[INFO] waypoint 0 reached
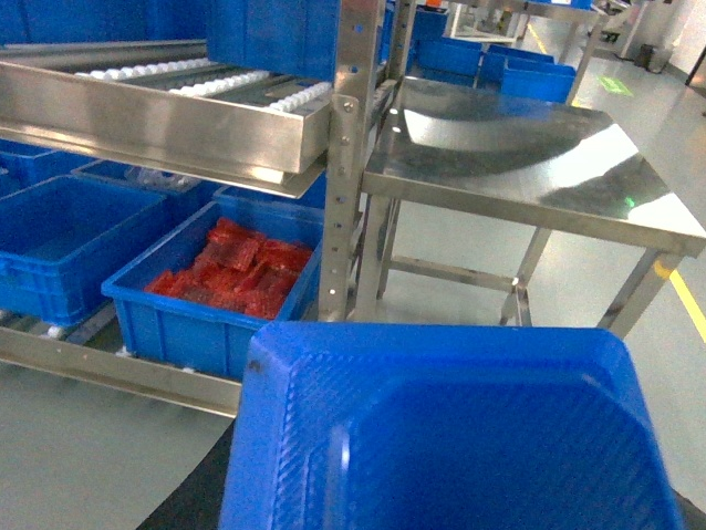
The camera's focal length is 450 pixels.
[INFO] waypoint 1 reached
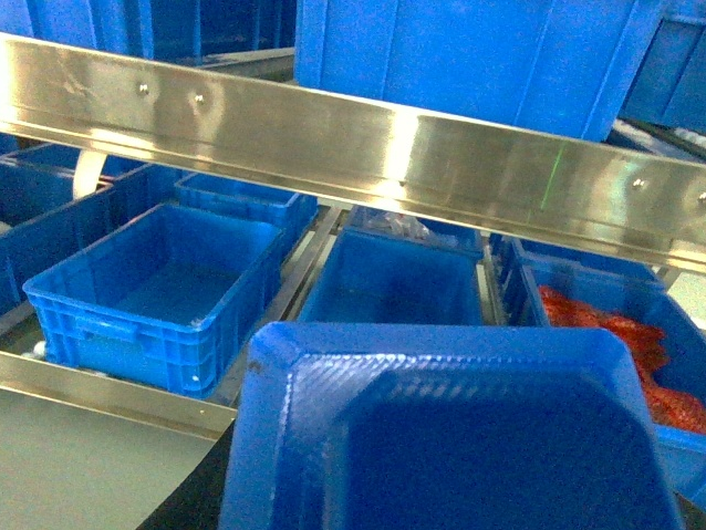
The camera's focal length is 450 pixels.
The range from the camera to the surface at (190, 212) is 106 centimetres.
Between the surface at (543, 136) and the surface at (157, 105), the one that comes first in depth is the surface at (543, 136).
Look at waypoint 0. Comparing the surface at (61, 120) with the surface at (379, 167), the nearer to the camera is the surface at (61, 120).
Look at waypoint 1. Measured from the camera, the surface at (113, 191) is 111 centimetres away.
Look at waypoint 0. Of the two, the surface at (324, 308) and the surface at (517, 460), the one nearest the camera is the surface at (517, 460).
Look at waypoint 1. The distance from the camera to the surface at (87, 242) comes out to 106 centimetres.
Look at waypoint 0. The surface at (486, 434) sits 6 centimetres from the camera.
